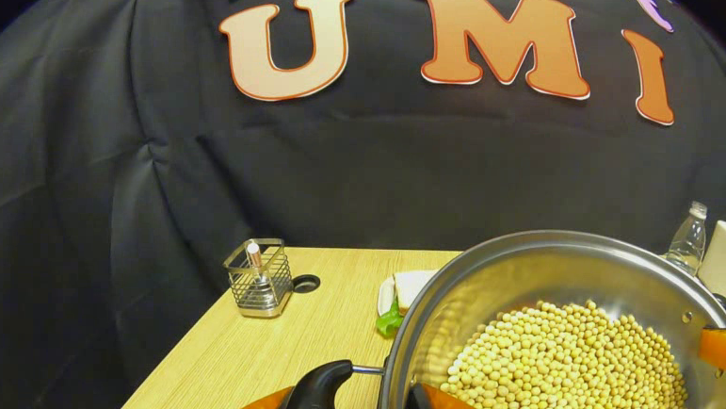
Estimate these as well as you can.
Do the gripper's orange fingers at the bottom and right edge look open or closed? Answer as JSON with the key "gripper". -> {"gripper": "open"}
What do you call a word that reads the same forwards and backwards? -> A palindrome
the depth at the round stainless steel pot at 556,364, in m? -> roughly 0.148 m
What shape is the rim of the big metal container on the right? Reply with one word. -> Round
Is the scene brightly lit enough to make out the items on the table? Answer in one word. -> Yes
